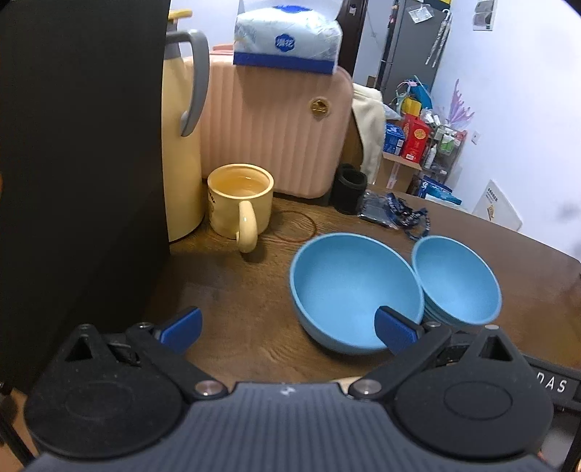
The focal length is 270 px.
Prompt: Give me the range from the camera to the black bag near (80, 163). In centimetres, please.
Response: ~13.4 cm

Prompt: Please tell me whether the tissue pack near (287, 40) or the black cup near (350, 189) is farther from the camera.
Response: the black cup

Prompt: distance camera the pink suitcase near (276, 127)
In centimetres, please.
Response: ~39.9 cm

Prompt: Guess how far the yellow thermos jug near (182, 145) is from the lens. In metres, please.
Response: ~0.294 m

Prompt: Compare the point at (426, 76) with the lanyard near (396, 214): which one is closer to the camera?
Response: the lanyard near (396, 214)

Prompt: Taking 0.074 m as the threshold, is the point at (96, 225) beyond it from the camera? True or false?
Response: true

